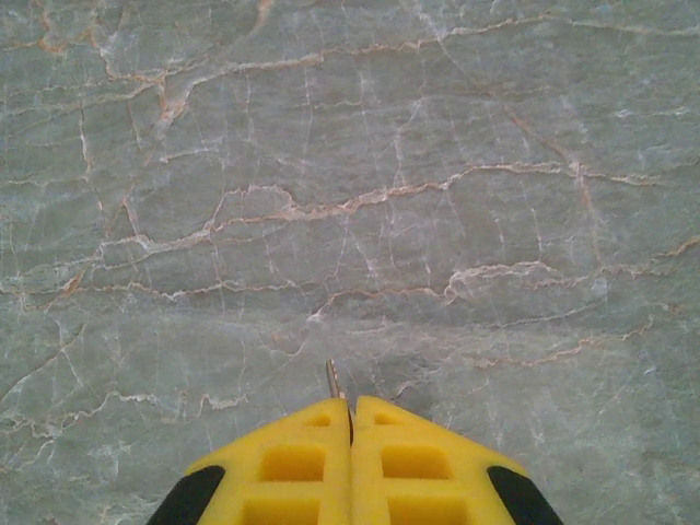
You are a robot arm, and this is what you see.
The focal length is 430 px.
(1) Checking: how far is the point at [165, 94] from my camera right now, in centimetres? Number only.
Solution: 18.4
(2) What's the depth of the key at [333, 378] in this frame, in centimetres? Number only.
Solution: 14.5
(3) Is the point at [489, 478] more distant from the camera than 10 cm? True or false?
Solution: False
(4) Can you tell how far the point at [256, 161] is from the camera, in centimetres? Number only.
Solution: 17.2
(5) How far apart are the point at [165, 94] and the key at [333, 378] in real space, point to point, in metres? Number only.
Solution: 0.140
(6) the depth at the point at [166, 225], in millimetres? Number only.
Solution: 166
